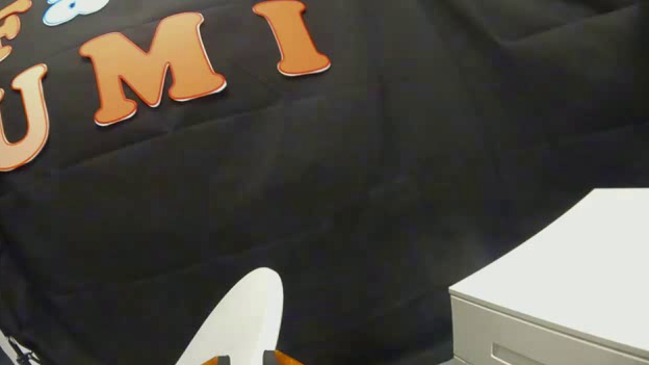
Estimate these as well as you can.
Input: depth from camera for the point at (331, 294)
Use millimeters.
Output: about 934 mm
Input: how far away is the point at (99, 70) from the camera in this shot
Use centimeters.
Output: about 75.2 cm
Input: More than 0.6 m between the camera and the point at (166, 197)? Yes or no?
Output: yes
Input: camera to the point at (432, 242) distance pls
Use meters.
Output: about 1.035 m
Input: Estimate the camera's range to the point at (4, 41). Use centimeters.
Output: about 65.5 cm
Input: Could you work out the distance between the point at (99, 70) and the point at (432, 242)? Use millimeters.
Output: about 1148 mm
